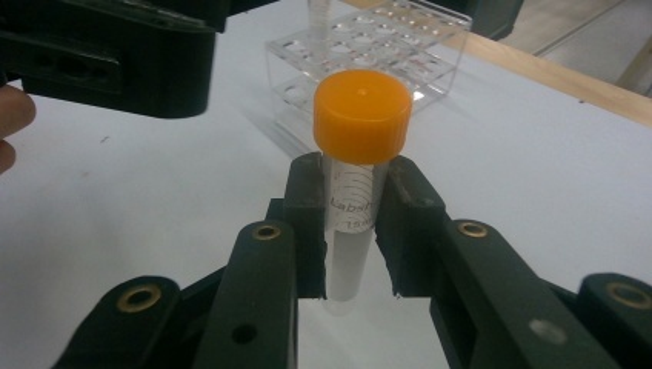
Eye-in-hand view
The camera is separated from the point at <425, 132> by 11.4 in.
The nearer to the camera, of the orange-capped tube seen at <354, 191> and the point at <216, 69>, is the orange-capped tube seen at <354, 191>.
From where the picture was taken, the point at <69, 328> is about 7.0 in away.
